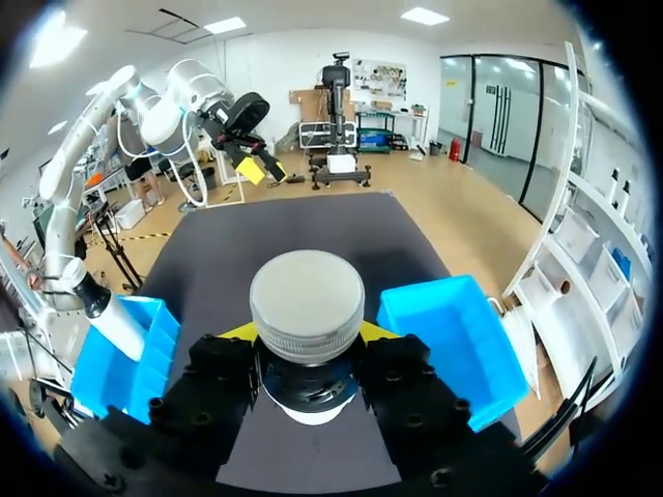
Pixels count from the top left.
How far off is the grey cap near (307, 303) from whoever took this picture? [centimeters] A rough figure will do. 7 cm
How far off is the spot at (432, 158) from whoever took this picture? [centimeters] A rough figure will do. 332 cm
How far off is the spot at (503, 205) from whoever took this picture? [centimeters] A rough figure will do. 209 cm
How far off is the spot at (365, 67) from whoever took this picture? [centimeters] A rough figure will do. 305 cm
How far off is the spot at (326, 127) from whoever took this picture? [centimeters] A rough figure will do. 312 cm
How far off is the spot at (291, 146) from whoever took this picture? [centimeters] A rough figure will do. 367 cm
